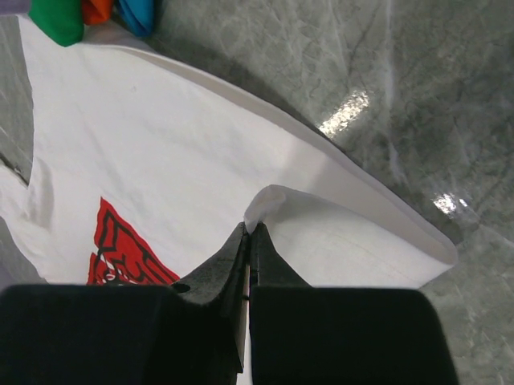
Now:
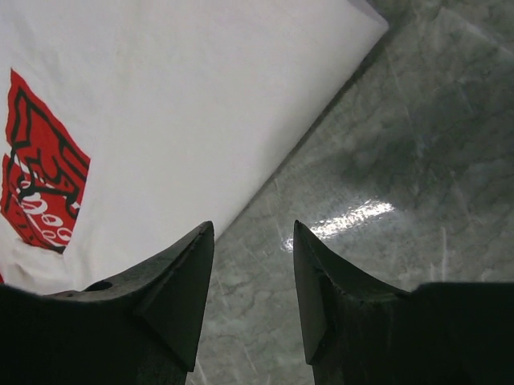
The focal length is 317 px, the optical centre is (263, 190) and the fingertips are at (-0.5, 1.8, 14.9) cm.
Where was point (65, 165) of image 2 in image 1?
[147, 270]
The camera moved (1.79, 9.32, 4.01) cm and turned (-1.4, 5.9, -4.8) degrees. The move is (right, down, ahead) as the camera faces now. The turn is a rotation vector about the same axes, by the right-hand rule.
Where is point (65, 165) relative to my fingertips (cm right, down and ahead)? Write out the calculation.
In image 1: (147, 270)
Lens distortion: small
Corrected for the turn = (147, 270) rotated by (1.4, -5.9, 4.8) degrees = (103, 254)
Parallax in y = 254 - 165 = 89 px
Pixels from centre = 254 - 190 = 64 px
Depth = (focal length × move down - pixels from centre × move ahead) / parallax = (317 × 9.32 - 64 × 4.01) / 89 = (2954.44 - 256.64) / 89 = 2697.8 / 89 = 30.3 cm
Right of the camera ≈ -19.2 cm
Down from the camera ≈ -2.4 cm
From the fingertips = (right, down, depth) - fingertips = (-19.2, -2.4, 30.3) - (-0.5, 1.8, 14.9) = (-18.7, -4.2, 15.4) cm
Between the fingers? no
